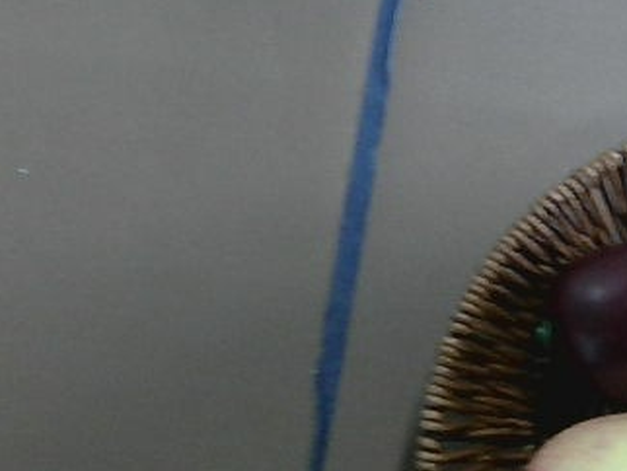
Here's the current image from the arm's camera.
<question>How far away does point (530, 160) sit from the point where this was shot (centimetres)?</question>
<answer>34.1 centimetres</answer>
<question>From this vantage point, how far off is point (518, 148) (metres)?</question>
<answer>0.342 metres</answer>
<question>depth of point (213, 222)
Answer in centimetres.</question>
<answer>35.6 centimetres</answer>
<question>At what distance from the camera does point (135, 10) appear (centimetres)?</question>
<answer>37.1 centimetres</answer>
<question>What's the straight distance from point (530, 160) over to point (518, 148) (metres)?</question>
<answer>0.006 metres</answer>
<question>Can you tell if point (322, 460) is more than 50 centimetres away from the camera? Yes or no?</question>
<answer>no</answer>
